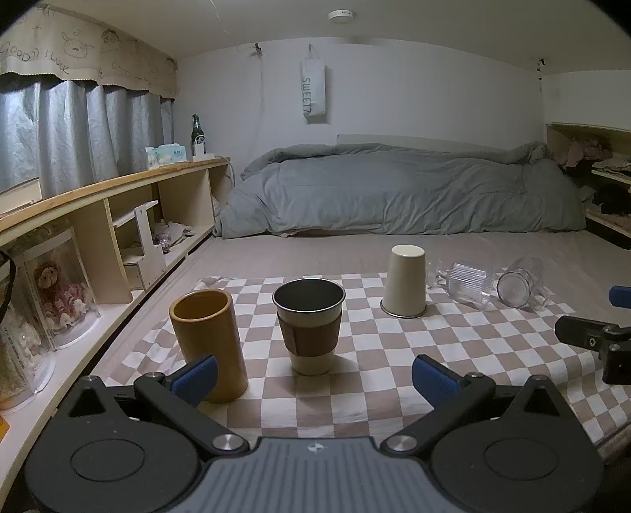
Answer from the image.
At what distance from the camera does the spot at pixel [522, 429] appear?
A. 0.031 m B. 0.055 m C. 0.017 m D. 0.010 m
B
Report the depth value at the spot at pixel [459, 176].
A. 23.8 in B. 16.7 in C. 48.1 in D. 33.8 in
C
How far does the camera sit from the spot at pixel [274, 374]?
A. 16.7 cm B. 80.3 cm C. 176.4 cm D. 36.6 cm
D
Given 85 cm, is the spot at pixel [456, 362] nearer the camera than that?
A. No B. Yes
B
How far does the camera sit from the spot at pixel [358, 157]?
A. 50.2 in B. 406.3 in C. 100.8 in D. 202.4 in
A
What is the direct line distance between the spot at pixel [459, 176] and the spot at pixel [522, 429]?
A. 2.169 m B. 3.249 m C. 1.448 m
C
